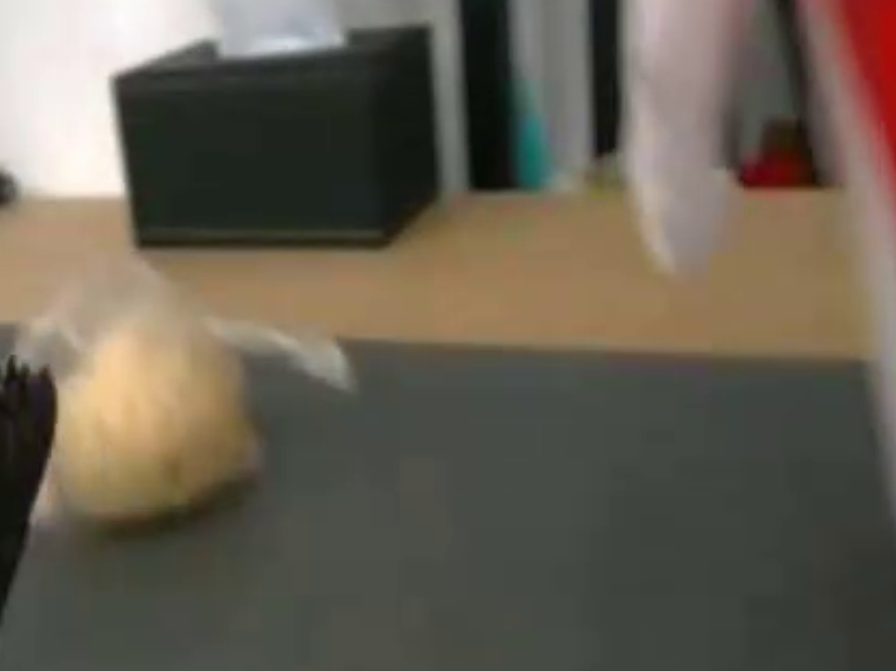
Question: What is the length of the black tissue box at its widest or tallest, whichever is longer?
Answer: Roughly 22.3 cm.

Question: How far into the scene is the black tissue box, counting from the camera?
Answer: 70.5 cm.

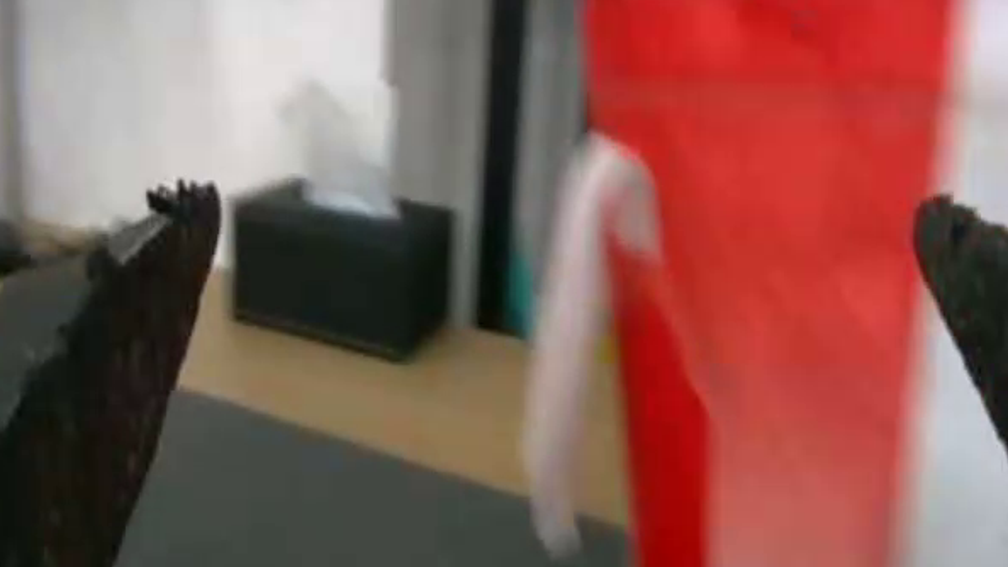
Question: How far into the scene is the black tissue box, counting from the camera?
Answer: 79.4 cm.

